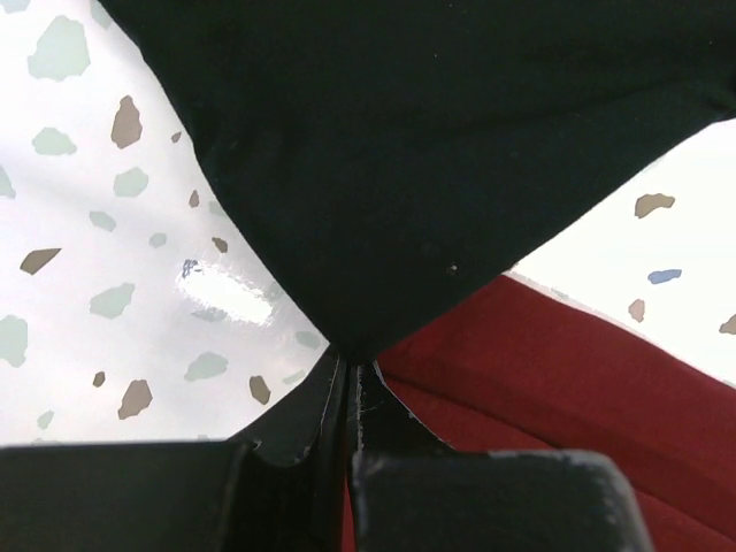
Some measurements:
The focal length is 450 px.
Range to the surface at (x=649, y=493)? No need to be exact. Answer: The camera is 21 cm from the surface at (x=649, y=493).
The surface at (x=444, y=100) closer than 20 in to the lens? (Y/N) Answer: Y
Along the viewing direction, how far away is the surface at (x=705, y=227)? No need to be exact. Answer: It's roughly 20 cm from the lens.
